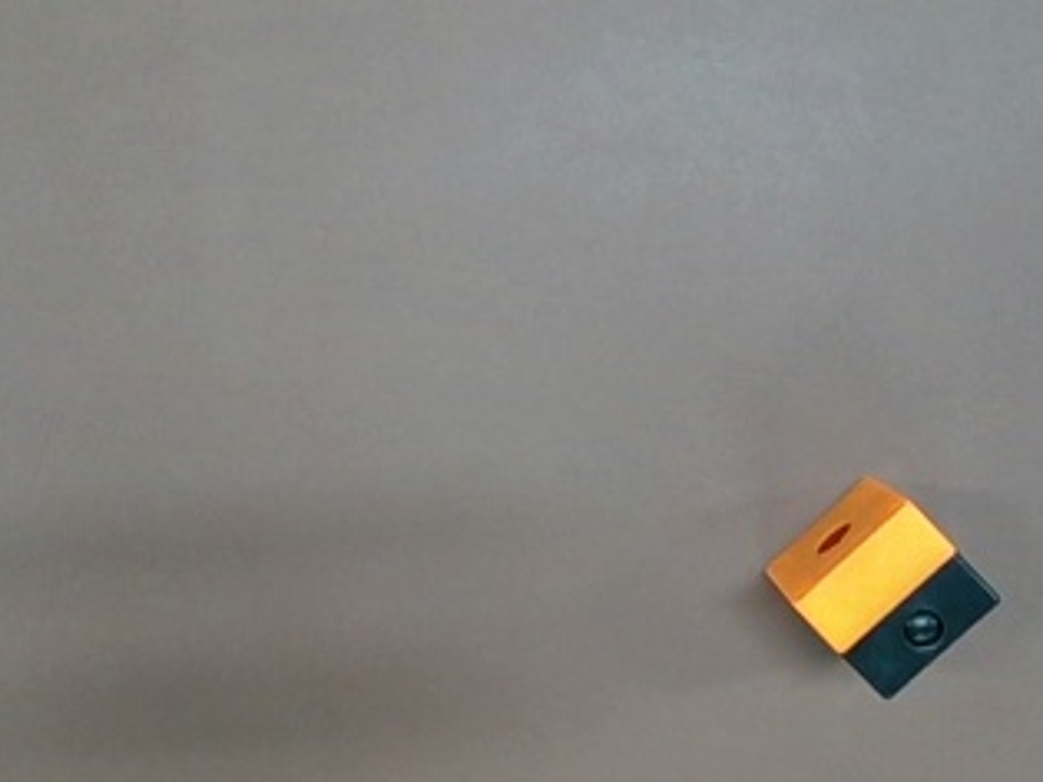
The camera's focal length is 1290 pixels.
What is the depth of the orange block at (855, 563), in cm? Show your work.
Real span: about 7.0 cm
Edges: (803, 611), (919, 507)
Span in the image = sqrt((919 - 803)^2 + (611 - 507)^2) = 156 px
Distance = focal length * real span / span in the image = 1290 * 7.0 / 156 = 57.9 cm
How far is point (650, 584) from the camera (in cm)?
66.3
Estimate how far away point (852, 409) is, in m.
0.644
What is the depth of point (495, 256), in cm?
63.9
